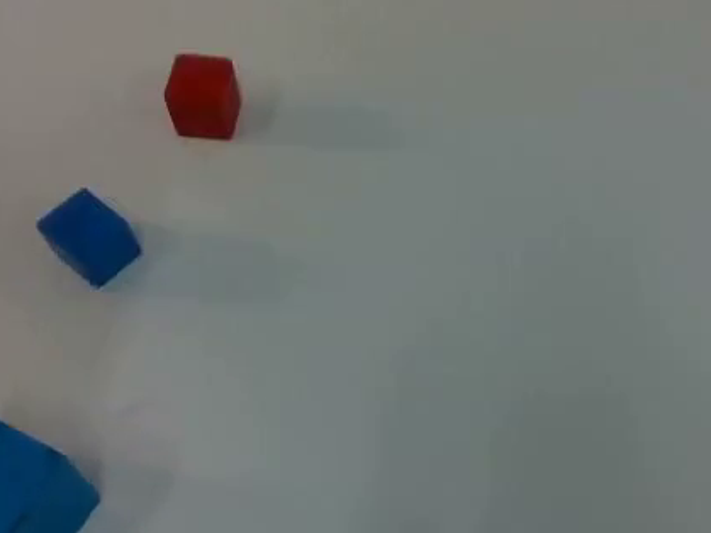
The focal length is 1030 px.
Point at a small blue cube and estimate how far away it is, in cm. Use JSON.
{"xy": [89, 236], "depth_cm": 47.6}
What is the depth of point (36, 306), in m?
0.491
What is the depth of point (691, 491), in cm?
45.1
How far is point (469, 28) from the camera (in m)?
0.573
